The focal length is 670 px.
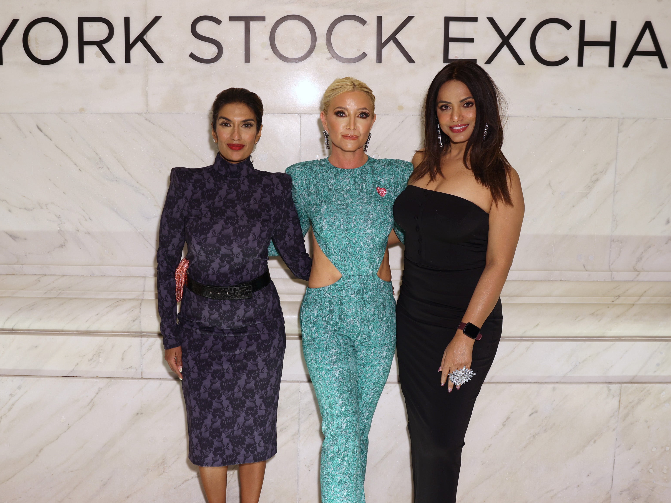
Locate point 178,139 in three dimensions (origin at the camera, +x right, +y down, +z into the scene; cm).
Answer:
(-79, -56, 334)

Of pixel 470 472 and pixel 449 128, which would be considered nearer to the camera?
pixel 449 128

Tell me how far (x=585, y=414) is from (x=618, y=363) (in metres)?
0.28

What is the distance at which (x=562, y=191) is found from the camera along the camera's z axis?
3438 millimetres

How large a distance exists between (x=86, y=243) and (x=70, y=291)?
0.27 metres

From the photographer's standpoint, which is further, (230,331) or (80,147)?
(80,147)

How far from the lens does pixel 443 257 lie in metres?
2.50

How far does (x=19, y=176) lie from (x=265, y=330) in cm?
161

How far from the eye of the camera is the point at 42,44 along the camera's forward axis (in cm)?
327

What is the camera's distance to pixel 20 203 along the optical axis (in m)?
3.37

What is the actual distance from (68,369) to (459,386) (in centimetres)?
183

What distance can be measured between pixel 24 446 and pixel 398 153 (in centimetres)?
232

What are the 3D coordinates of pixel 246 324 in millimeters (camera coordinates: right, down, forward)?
(-363, 295, 2711)

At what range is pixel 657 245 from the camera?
3502 millimetres

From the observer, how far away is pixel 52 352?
10.2 feet

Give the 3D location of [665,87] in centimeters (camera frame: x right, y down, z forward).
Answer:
(164, -82, 340)

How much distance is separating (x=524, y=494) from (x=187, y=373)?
1.73 meters

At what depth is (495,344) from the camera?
2.58 metres

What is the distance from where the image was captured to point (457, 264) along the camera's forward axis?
98.0 inches

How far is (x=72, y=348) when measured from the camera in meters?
3.12

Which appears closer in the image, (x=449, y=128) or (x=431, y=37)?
(x=449, y=128)
